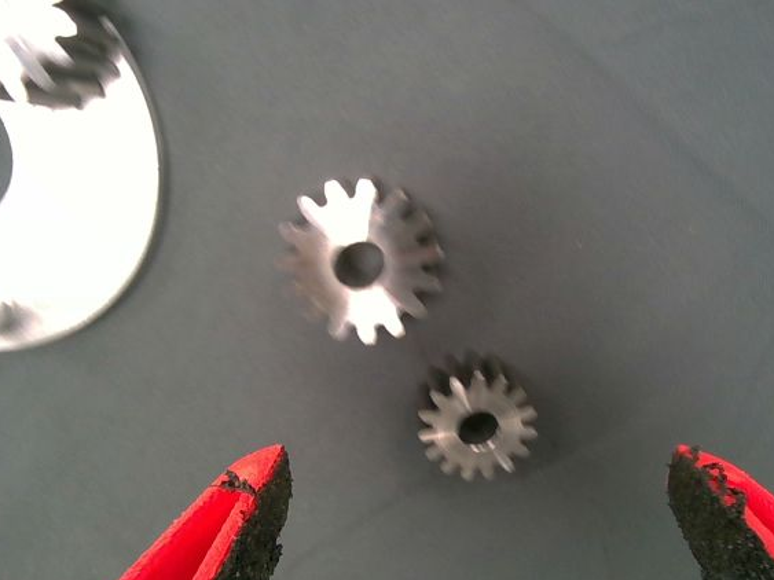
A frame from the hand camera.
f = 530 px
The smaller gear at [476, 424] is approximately 3.8 cm in width.
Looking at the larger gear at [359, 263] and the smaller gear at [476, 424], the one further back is the smaller gear.
